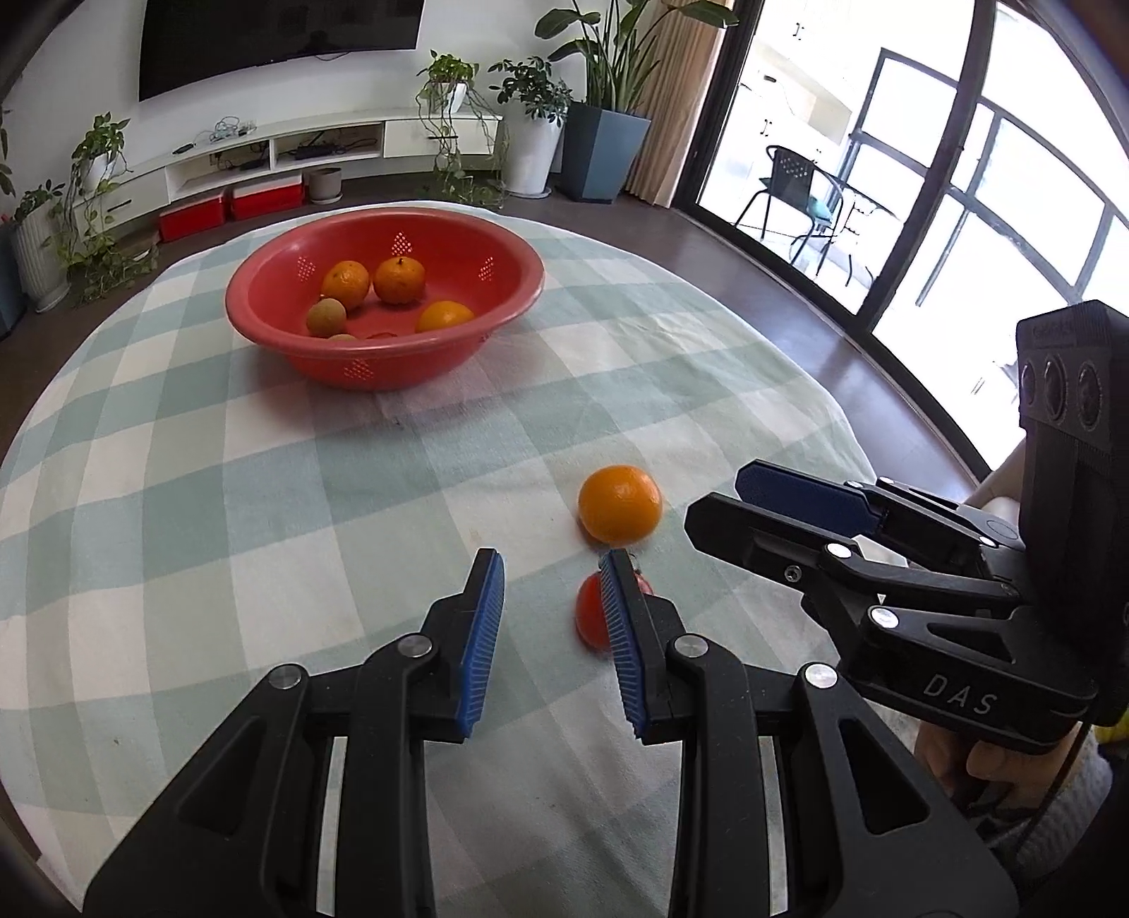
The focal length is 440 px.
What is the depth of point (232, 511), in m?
0.165
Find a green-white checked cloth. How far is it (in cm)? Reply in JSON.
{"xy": [209, 517], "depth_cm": 15.9}
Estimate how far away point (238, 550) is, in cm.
15.5
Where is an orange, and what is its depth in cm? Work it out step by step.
Pixel: (621, 498)
Edges: (582, 523), (657, 486)
Apparent size = √((657 − 582)² + (523 − 486)²) = 84 px
Actual size ≈ 3.8 cm
Depth = focal length × actual size ÷ apparent size = 440 × 3.8 ÷ 84 = 19.9 cm
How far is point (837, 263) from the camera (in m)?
2.316
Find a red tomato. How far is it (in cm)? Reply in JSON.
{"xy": [590, 610], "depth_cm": 15.3}
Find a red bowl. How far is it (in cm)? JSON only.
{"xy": [476, 263], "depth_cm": 29.5}
